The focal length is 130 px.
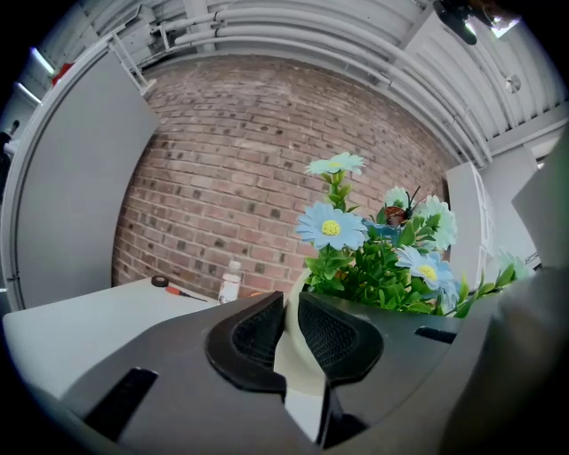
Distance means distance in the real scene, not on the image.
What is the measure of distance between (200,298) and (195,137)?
758 millimetres

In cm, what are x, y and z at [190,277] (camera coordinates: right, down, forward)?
(-41.2, 21.5, 48.3)

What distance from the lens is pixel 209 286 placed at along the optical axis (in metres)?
0.490

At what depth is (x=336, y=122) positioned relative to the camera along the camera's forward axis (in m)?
0.639

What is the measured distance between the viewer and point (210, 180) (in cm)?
52.9

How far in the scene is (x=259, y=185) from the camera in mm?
553

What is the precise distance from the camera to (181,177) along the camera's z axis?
1.680 ft

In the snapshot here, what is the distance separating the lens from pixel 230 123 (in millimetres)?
562

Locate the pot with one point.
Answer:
[288,355]

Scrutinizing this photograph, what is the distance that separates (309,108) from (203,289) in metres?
1.076

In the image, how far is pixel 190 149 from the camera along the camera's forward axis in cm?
52.7

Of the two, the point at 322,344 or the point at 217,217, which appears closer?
the point at 322,344

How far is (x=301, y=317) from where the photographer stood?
0.299 feet

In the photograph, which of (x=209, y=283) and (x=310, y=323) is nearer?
(x=310, y=323)

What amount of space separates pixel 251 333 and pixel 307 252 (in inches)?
20.10

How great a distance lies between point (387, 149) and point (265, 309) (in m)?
1.039

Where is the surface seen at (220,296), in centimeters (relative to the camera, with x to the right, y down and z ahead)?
(-23.3, 24.0, 40.8)

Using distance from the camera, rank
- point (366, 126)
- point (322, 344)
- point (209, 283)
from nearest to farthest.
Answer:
point (322, 344)
point (209, 283)
point (366, 126)
